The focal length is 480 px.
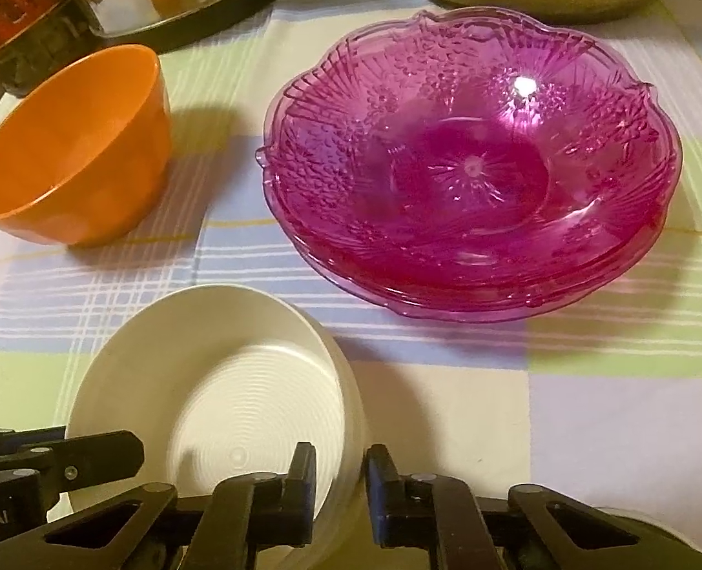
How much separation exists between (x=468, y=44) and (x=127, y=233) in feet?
0.77

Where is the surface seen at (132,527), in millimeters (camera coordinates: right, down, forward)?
(-37, 40, 68)

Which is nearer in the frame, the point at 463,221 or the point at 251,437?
the point at 251,437

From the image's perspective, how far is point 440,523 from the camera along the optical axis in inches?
2.89

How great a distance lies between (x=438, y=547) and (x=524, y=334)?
0.14 meters

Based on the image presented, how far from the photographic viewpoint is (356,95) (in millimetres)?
246

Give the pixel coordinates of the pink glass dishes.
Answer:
[471, 165]

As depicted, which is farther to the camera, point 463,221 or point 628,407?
point 463,221

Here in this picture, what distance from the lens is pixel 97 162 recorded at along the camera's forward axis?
214 mm

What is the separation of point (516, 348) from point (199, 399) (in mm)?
131

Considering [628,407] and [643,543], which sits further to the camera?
[628,407]

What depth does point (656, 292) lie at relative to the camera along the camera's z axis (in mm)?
189

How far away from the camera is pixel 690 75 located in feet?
0.83

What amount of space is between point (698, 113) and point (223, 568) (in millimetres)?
338

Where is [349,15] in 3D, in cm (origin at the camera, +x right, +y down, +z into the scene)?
(0.1, -22.4, 35.5)

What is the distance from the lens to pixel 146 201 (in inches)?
10.95

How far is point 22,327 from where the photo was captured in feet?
0.88

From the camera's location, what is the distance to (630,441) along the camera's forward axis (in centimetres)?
16.2
